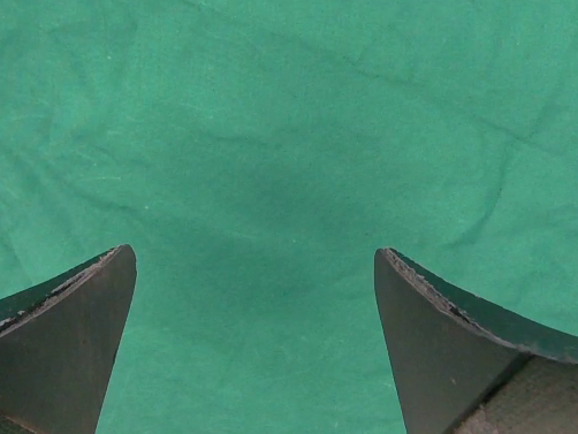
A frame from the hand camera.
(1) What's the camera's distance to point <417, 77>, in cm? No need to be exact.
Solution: 27 cm
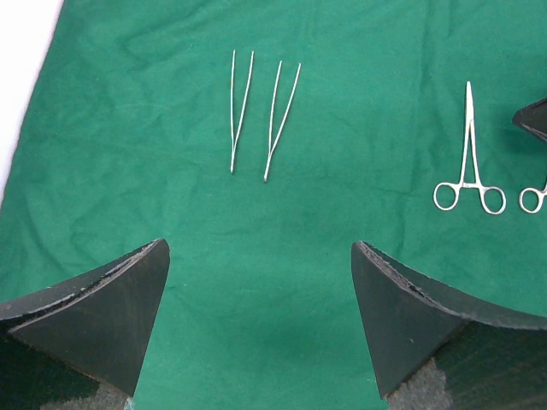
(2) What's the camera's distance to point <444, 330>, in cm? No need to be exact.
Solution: 7 cm
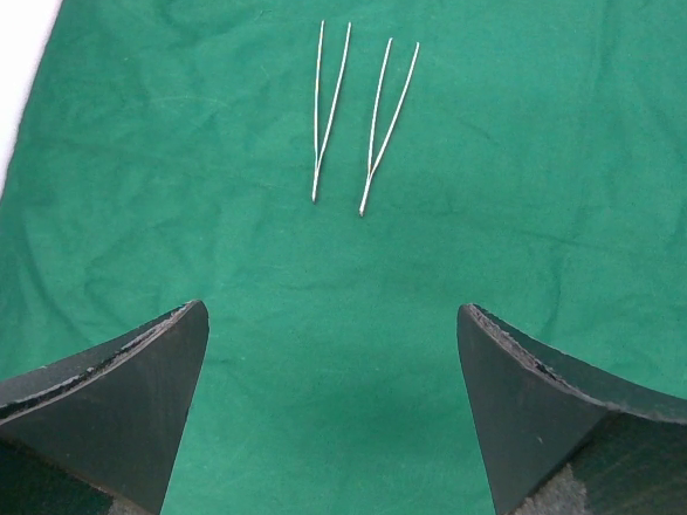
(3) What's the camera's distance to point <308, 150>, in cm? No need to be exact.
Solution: 34 cm
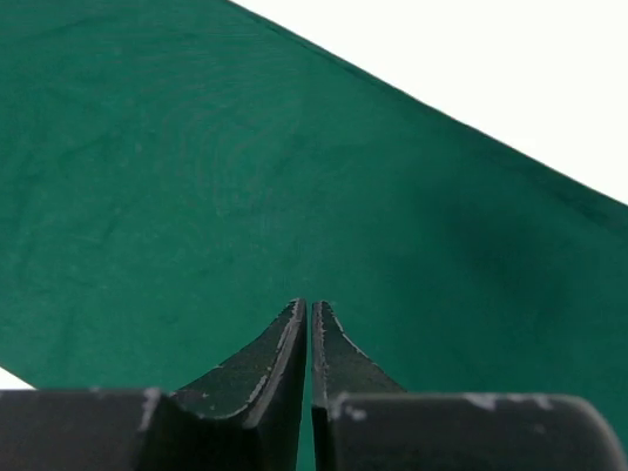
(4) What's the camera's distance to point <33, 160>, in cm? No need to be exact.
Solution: 29 cm
